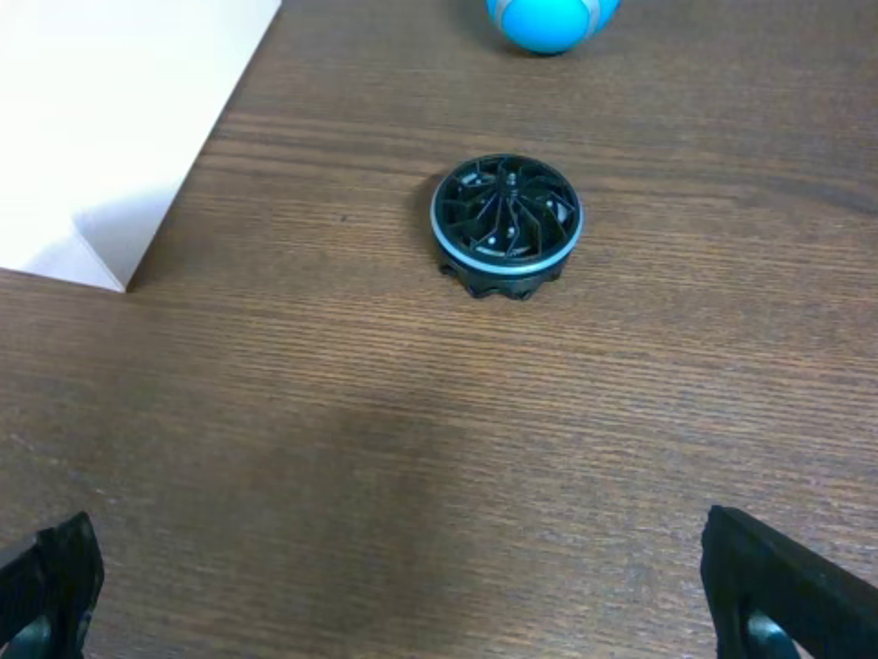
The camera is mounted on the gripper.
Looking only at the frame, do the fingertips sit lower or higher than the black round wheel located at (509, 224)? lower
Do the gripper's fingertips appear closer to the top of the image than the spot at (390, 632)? yes
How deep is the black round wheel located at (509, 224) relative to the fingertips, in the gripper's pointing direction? 129 mm
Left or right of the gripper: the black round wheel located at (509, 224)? right
